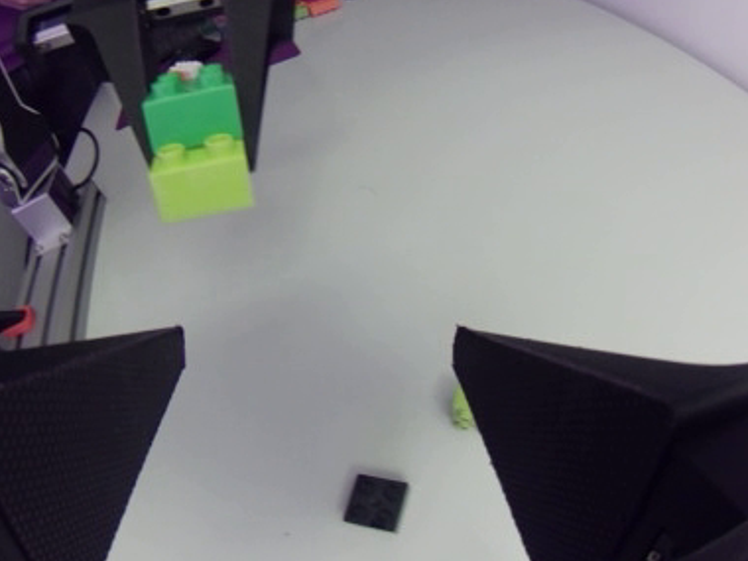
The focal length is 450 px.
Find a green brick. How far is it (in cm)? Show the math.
Position in the image: (199, 178)
Endpoints: (194, 148), (206, 214)
Span in pixels = √((206 - 194)² + (214 - 148)²) = 67 px
True span ≈ 2.2 cm
Distance = focal length × true span / span in pixels = 450 × 2.2 / 67 = 14.8 cm
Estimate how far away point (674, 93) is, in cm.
42.7
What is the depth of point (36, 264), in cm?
43.1
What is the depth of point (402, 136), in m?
0.485
